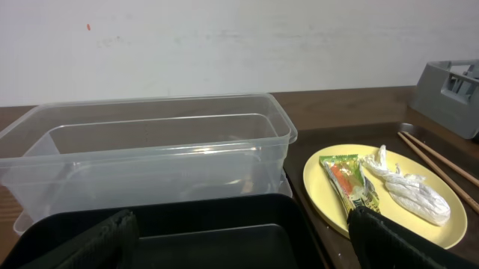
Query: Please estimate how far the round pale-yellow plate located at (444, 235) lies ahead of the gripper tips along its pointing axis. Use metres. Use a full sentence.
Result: The along-axis distance from the fingertips to the round pale-yellow plate located at (444, 235) works out to 0.117 metres.
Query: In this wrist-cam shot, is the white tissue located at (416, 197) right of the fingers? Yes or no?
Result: yes
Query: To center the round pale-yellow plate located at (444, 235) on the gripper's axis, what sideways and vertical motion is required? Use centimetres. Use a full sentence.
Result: It's 22.3 centimetres to the right and 14.3 centimetres down in the gripper's frame.
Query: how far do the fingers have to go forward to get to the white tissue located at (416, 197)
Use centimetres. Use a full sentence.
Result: Measured along the approach axis, the fingertips are short of the white tissue located at (416, 197) by 15.5 centimetres.
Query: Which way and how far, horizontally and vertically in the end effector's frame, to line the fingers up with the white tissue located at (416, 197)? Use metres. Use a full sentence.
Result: The gripper should go 0.210 metres to the right and 0.122 metres down.
